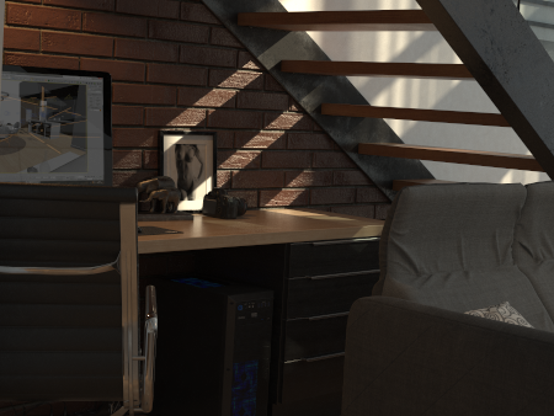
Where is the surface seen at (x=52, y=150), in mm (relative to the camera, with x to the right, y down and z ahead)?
(-753, -196, 3788)

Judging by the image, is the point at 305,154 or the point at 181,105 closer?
the point at 181,105

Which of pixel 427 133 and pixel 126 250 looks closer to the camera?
pixel 126 250

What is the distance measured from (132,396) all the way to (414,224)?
3.35 feet

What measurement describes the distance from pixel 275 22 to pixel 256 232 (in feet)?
2.97

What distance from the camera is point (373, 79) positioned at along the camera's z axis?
5.06m

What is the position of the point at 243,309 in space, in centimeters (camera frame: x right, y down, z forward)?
(-12, 36, 390)

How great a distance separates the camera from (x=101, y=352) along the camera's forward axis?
9.27 feet

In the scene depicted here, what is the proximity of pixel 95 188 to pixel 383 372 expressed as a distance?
3.39 feet

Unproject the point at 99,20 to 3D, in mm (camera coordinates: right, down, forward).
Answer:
(-646, -688, 4052)

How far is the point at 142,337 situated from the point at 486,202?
1.55m

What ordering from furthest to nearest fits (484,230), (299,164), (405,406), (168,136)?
(299,164) → (168,136) → (484,230) → (405,406)

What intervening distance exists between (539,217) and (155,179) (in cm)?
142

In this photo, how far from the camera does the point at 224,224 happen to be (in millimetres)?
4085

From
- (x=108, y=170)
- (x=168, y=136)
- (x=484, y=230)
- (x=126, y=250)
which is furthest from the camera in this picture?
(x=168, y=136)

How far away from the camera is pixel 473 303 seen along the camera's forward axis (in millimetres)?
3407

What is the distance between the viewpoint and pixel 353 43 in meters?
4.94

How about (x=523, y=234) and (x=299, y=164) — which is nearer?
(x=523, y=234)

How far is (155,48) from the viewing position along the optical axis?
13.9 feet

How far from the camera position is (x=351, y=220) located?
4415mm

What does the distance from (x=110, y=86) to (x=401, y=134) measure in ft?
5.78

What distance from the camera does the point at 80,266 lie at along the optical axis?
277 centimetres

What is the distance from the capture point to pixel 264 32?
4.57 metres
